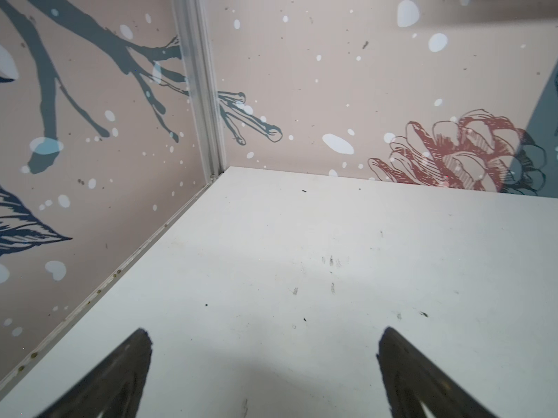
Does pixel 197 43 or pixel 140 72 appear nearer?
pixel 140 72

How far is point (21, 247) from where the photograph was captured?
226 mm

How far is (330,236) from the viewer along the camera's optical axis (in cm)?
32.5

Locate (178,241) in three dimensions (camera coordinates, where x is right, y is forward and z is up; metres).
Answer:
(-0.140, 0.317, -0.042)

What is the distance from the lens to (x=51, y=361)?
19.5 centimetres

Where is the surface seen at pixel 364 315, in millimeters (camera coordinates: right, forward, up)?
(81, 234, -95)

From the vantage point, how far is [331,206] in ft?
1.254

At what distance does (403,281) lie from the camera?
266 millimetres

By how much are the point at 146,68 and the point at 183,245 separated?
0.865ft

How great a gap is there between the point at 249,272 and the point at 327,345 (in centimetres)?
10.9

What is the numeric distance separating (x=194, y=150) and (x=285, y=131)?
19.8 centimetres

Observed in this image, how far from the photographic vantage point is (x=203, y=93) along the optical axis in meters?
0.450

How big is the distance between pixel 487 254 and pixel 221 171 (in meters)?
0.479

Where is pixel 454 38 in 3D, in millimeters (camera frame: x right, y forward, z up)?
(258, 362, 236)

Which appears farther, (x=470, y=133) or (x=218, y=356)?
(x=470, y=133)

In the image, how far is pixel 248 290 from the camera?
256mm

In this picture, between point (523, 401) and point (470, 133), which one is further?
point (470, 133)

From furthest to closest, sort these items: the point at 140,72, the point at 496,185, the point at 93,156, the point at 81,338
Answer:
the point at 496,185 → the point at 140,72 → the point at 93,156 → the point at 81,338

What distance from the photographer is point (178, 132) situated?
0.436 metres

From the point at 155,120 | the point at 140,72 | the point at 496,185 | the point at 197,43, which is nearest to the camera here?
the point at 140,72

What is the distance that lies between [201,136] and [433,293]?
1.520 ft

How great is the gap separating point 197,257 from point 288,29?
0.379 m

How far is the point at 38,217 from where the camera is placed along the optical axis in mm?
238
